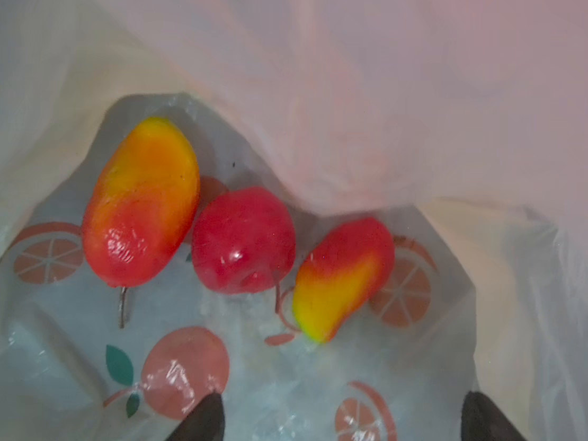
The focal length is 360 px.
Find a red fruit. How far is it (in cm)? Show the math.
Pixel: (244, 241)
Edge pixels: (192, 239), (295, 239)
Size in pixels = 295 - 192 = 103 px
Physical size: about 6.0 cm
Distance = focal length * physical size / size in pixels = 360 * 6.0 / 103 = 21.0 cm
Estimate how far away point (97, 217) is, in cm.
19.6
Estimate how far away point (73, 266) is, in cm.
20.7
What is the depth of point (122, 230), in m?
0.195
